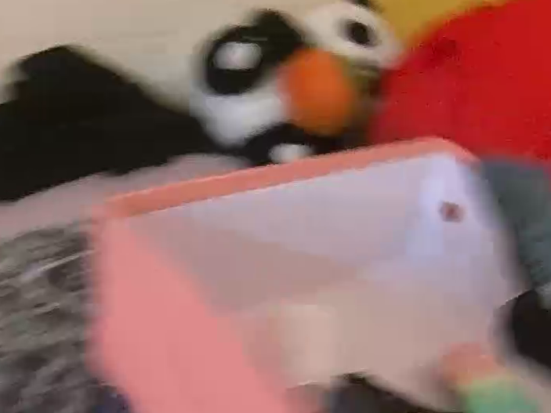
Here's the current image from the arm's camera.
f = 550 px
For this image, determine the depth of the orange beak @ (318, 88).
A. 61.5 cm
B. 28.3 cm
A

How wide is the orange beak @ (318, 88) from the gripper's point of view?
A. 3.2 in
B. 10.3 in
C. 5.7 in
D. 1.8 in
A

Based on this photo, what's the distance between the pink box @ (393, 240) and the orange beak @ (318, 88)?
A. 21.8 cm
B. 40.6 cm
A

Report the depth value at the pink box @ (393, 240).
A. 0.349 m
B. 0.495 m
B

